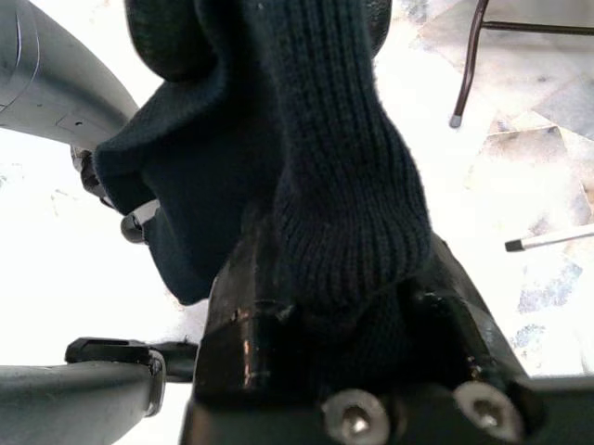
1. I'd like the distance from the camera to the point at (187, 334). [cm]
That's 68.8 centimetres.
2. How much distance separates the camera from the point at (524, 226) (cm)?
The point at (524, 226) sits about 82.2 centimetres away.
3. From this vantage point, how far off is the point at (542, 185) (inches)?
Its depth is about 33.8 inches.
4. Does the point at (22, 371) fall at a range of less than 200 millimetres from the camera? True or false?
false
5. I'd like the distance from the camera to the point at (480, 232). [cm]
It's roughly 81.0 centimetres from the lens.
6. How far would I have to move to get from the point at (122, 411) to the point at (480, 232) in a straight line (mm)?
Approximately 744 millimetres.
